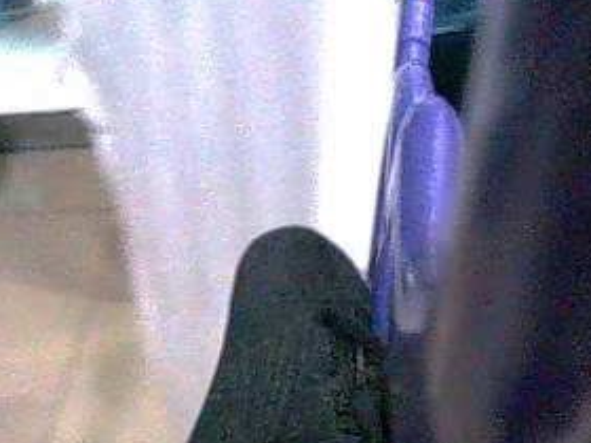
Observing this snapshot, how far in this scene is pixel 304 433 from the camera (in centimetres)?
7.0

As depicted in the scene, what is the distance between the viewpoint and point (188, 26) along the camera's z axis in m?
0.480

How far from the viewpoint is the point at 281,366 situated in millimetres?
77

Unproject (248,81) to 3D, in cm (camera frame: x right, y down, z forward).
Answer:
(-2.5, -7.5, 45.7)

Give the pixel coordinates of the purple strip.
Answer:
[412,157]

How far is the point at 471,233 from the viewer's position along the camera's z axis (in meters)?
0.082

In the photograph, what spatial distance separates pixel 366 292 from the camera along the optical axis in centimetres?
9.0

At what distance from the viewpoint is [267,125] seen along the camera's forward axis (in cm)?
46.1

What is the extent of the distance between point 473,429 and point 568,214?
0.069ft

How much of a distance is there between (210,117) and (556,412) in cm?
44.1

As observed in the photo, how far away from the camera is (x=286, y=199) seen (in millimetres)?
475

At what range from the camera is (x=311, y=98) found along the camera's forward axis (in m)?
0.423

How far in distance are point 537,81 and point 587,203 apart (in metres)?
0.012

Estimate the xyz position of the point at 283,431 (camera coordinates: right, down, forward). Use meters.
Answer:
(-0.001, 0.017, 0.069)

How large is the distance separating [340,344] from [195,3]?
408 millimetres

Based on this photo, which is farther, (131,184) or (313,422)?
(131,184)
